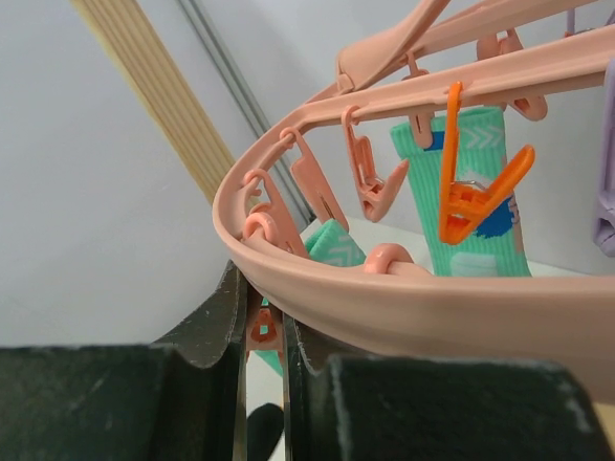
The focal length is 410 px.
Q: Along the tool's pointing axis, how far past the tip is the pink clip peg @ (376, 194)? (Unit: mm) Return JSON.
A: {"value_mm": 78}
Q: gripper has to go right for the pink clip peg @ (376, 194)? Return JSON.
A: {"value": true}
